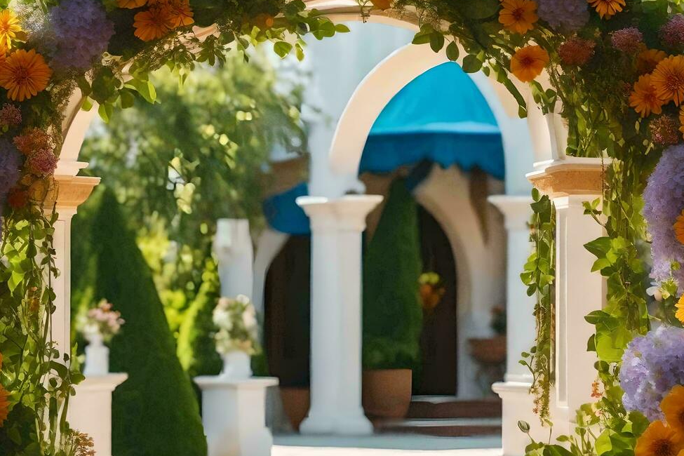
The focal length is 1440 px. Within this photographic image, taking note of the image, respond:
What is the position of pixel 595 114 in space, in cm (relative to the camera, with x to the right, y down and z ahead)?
(120, -54, 686)

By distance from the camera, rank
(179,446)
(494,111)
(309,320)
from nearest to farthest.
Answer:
(179,446)
(494,111)
(309,320)

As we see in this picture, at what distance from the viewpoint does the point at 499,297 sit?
1775 centimetres

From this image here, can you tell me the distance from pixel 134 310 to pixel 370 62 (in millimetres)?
6214

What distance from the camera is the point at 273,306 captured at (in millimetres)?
18894

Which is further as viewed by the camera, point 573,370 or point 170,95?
point 170,95

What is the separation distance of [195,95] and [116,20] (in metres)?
9.56

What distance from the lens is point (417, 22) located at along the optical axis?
291 inches

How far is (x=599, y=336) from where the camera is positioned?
6683 millimetres

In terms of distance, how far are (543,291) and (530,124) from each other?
3.48 ft

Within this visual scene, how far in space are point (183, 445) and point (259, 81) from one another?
22.3 feet

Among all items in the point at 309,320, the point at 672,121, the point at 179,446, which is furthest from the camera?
the point at 309,320

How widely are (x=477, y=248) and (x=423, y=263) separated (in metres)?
1.48

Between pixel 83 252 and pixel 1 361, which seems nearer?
pixel 1 361

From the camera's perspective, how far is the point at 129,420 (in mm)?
10693

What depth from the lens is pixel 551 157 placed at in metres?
7.78

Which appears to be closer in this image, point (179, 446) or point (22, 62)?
point (22, 62)

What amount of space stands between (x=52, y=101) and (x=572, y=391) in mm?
3007

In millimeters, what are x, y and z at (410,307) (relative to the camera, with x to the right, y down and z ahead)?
(812, 941, 17050)

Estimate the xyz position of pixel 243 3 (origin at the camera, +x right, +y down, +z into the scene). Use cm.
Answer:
(-48, -108, 691)

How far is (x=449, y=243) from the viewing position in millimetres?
19111

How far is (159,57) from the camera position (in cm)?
711

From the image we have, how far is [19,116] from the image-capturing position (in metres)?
6.91
